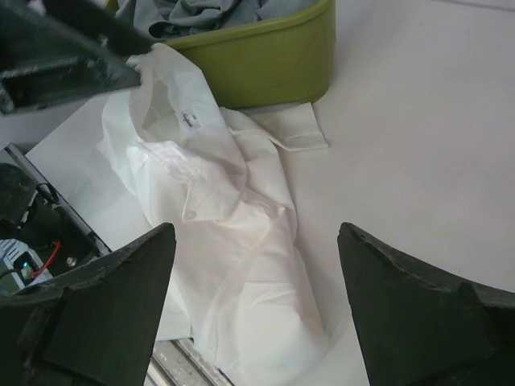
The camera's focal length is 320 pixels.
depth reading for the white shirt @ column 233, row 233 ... 39.6 centimetres.
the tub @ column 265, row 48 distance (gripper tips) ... 33.3 centimetres.
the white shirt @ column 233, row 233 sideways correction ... 3.0 centimetres left.
